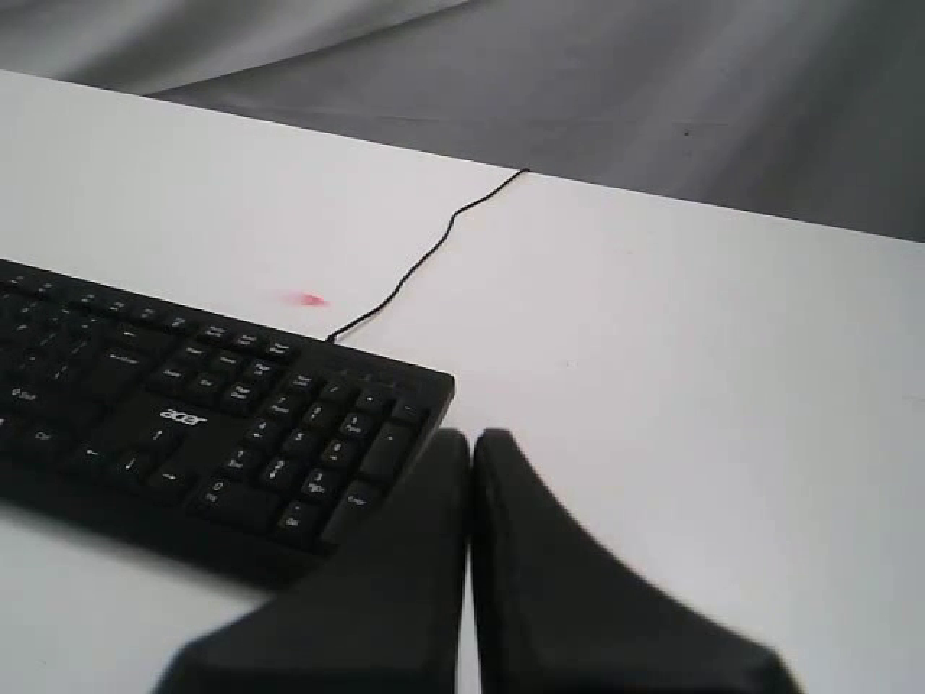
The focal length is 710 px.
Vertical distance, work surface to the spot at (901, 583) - 0 cm
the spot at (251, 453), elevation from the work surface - 2 cm
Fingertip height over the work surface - 18 cm
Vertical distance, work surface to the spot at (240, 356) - 3 cm
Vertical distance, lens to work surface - 27 cm
